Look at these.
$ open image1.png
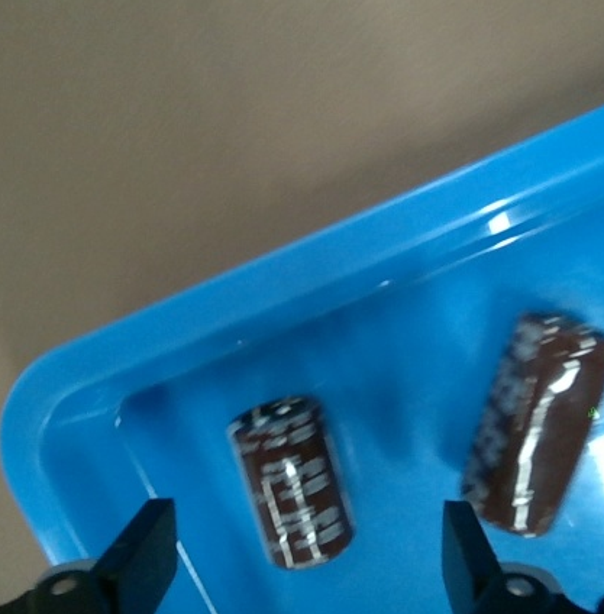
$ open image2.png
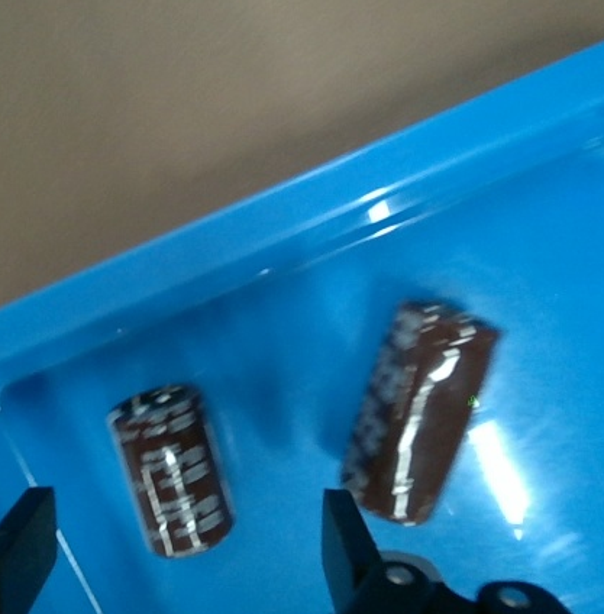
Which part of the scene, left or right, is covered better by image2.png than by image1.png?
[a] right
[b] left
[a]
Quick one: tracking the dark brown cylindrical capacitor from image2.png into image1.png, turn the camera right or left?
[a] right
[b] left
[a]
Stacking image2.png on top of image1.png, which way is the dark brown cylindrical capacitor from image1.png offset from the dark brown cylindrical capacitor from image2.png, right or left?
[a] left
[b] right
[b]
